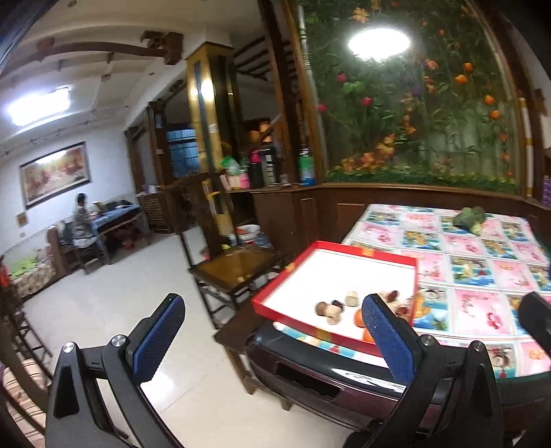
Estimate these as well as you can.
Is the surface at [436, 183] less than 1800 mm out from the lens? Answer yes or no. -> Yes.
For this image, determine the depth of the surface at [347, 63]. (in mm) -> 1173
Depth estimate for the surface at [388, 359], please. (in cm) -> 7.3
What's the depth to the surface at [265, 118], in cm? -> 489.3
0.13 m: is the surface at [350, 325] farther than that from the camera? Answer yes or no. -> Yes.
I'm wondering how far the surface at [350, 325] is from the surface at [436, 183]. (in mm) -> 1467
